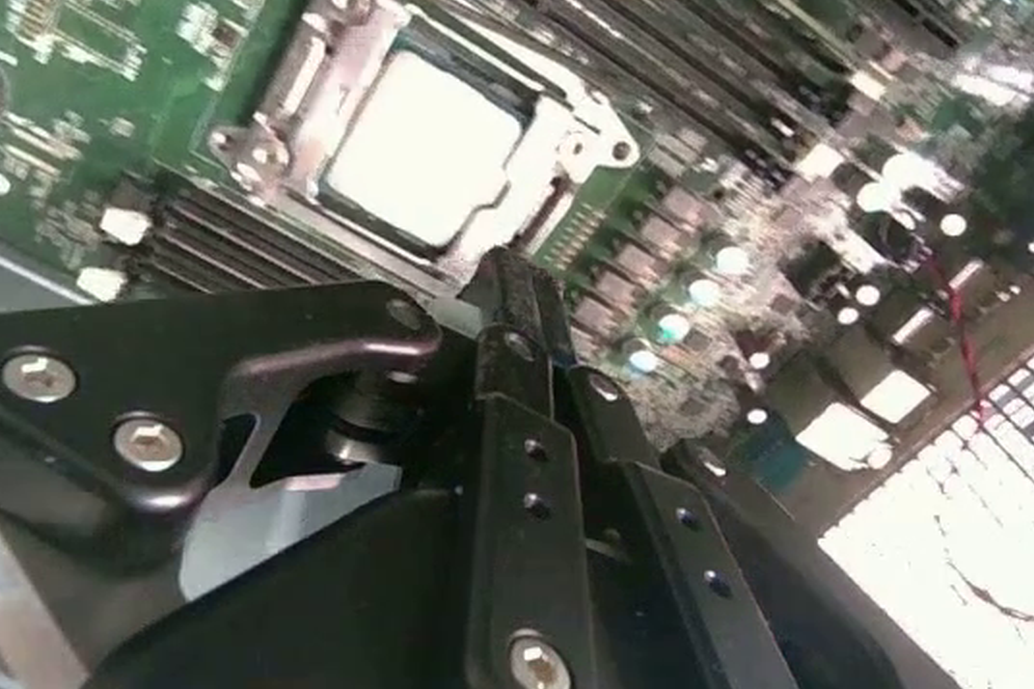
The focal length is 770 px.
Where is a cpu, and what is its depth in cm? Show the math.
Pixel: (425, 145)
Opposite edges: (358, 115), (499, 196)
Apparent size = √((499 − 358)² + (196 − 115)²) = 163 px
Physical size ≈ 4.4 cm
Distance from the camera = focal length × physical size / apparent size = 770 × 4.4 / 163 = 20.8 cm
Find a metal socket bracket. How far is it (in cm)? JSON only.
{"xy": [280, 80], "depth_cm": 19.9}
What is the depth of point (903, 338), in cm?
22.6
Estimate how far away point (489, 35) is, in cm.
19.6
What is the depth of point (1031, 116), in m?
0.207
